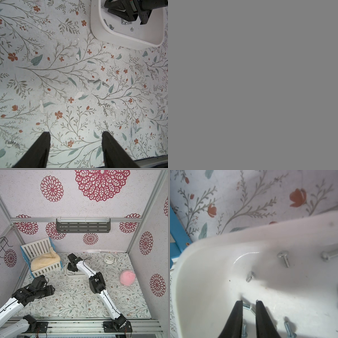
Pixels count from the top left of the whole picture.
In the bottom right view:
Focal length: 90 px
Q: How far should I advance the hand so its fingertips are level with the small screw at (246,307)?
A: 1.8 centimetres
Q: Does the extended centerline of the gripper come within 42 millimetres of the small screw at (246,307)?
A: yes
